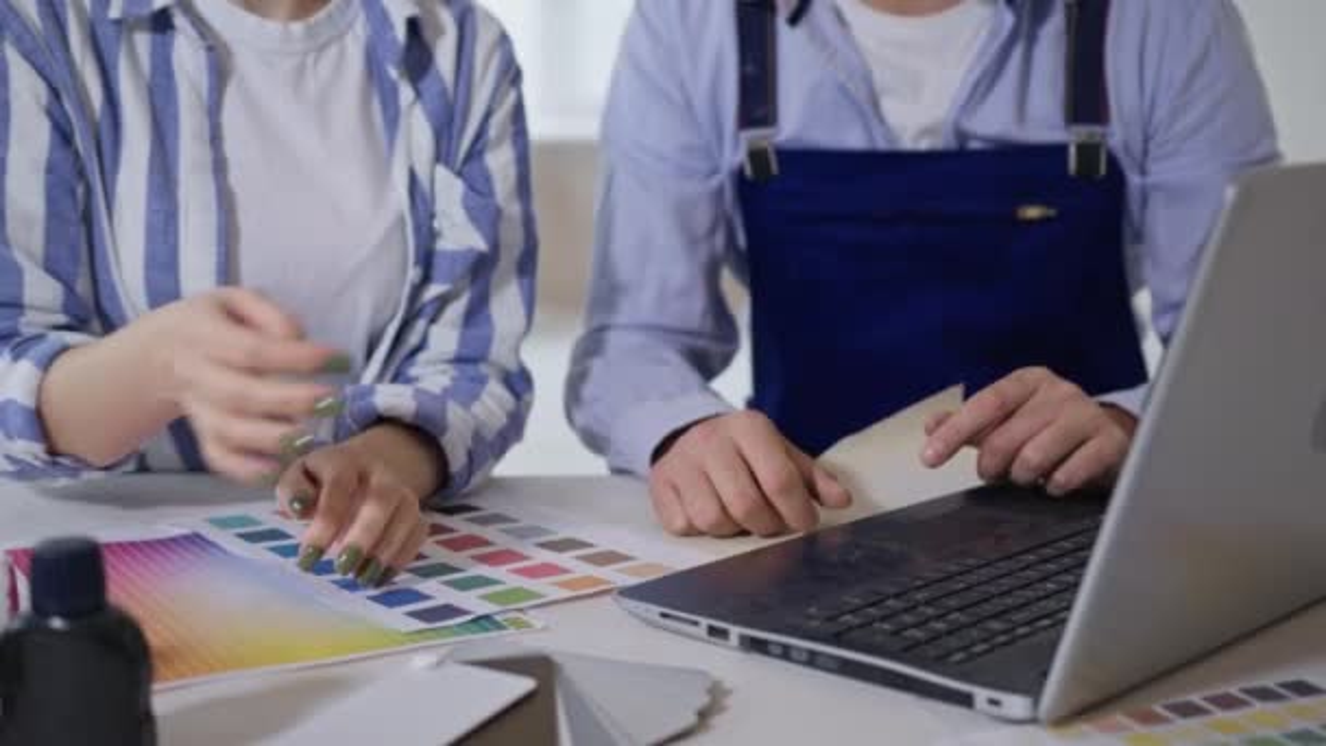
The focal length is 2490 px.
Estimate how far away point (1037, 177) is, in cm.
168.4
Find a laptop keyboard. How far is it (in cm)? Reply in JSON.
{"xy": [960, 605], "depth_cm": 118.7}
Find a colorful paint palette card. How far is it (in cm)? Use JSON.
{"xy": [463, 561], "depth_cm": 131.3}
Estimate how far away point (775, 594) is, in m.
1.219
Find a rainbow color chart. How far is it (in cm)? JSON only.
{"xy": [240, 614], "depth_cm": 121.1}
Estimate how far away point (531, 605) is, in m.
1.239
